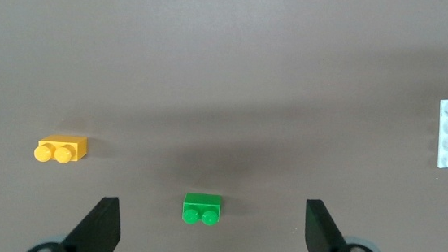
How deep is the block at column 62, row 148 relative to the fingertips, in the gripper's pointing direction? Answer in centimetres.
32.5 cm
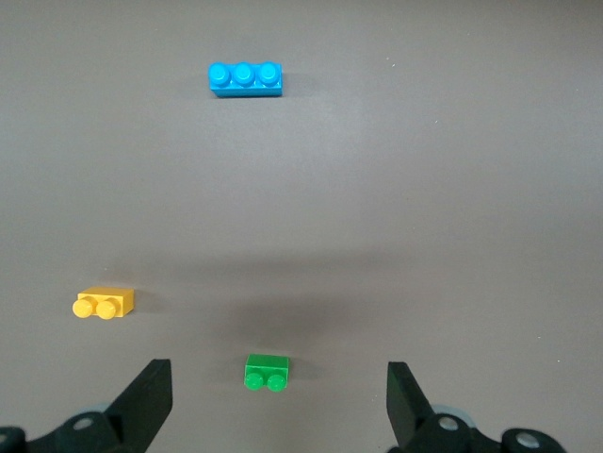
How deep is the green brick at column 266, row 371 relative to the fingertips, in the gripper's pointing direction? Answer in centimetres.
35.1 cm
